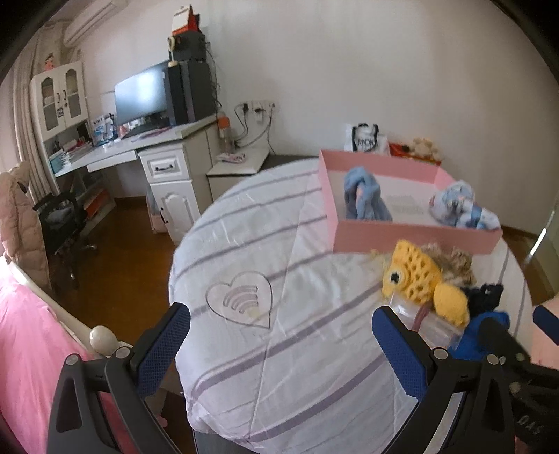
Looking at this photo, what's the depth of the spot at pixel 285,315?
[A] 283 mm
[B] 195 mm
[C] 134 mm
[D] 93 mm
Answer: B
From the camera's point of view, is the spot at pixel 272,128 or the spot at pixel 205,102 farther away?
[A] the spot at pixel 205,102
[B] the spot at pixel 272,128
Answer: B
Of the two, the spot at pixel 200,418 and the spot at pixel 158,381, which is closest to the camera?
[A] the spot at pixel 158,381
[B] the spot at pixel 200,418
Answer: A
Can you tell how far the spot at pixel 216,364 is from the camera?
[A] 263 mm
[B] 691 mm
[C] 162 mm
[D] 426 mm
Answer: C
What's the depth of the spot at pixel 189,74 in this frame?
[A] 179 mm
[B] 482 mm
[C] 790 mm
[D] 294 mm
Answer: C
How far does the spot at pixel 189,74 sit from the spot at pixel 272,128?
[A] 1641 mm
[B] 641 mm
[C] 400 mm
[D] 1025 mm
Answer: B
